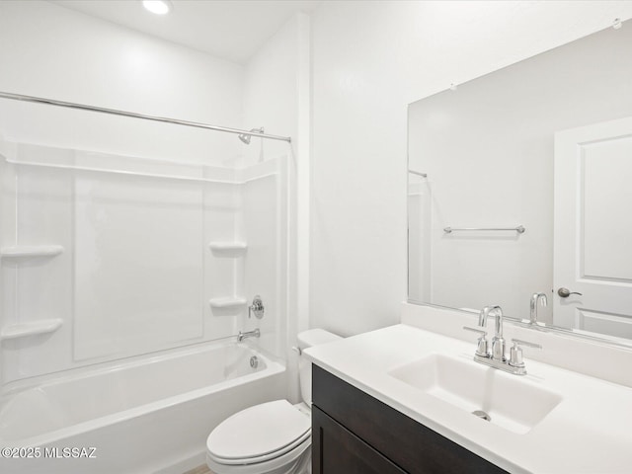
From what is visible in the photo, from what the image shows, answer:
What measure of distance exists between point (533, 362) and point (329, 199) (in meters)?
1.28

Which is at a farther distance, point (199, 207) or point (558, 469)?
point (199, 207)

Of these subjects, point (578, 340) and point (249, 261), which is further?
point (249, 261)

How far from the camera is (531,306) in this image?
107 cm

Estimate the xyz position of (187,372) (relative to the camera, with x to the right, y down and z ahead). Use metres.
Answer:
(-0.92, 0.97, 2.29)

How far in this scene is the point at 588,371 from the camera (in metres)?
0.93

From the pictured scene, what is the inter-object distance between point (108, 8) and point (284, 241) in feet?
6.06

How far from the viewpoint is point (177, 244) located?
2.39m

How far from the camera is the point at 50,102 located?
152 cm

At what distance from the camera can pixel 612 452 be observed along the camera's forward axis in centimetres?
60

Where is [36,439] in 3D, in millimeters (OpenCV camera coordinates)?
(-1176, 852, 1344)

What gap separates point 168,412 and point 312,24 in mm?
2404

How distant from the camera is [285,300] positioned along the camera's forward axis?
214cm

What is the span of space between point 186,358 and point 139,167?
140cm

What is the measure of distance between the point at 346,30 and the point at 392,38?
398mm

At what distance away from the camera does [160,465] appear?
1.59 metres

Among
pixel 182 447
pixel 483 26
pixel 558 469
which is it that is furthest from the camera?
pixel 182 447

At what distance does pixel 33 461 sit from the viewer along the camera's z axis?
1.30 m

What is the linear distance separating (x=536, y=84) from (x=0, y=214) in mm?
2626

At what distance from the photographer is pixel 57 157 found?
77.8 inches

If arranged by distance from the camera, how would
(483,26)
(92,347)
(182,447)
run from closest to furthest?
(483,26)
(182,447)
(92,347)

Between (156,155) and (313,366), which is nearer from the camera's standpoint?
(313,366)

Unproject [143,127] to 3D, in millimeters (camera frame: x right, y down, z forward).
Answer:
(-1246, -789, 2312)
